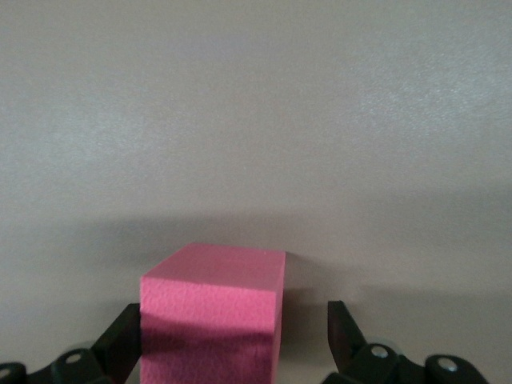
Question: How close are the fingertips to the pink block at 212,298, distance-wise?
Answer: About 4.3 cm.

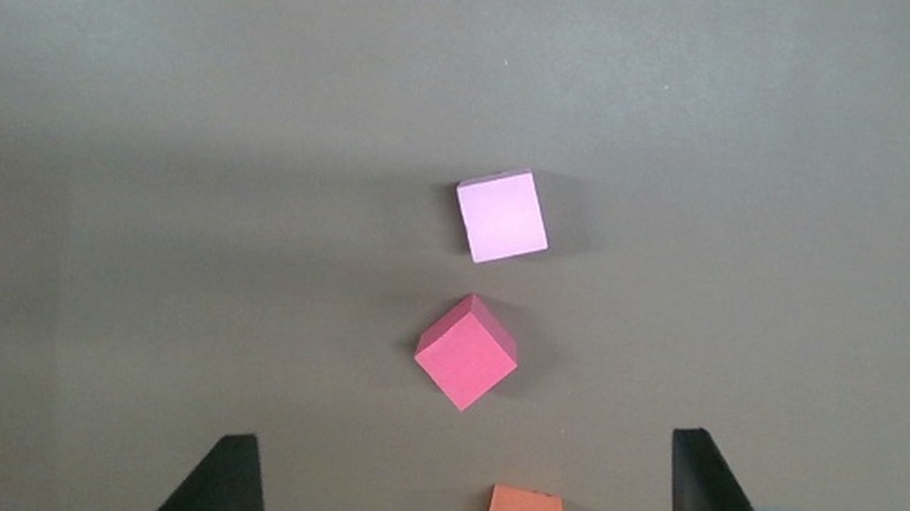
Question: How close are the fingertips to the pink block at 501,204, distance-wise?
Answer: About 37.9 cm.

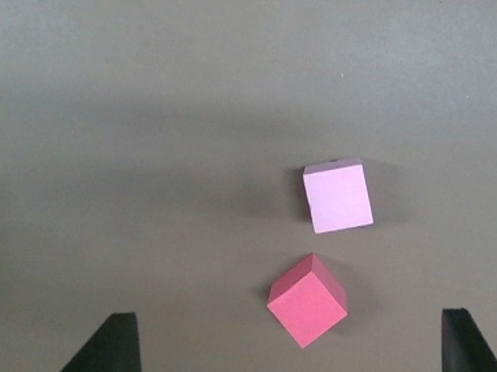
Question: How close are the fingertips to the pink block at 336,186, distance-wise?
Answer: About 34.5 cm.

